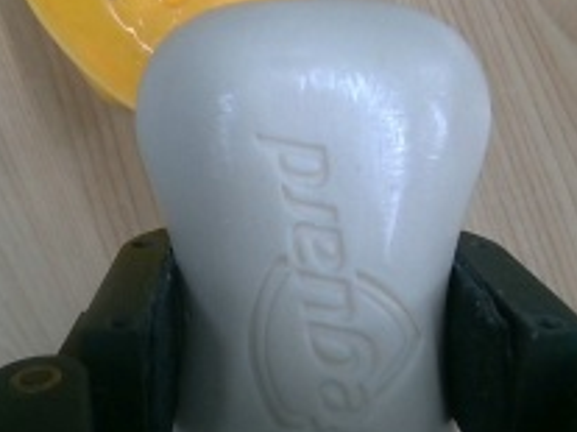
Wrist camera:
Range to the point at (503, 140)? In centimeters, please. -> about 21.1 cm
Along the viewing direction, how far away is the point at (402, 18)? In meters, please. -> about 0.075 m
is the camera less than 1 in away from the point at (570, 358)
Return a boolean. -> false
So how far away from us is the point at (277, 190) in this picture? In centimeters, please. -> about 6.7 cm
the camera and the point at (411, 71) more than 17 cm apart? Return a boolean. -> false
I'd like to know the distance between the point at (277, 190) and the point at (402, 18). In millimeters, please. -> about 27 mm
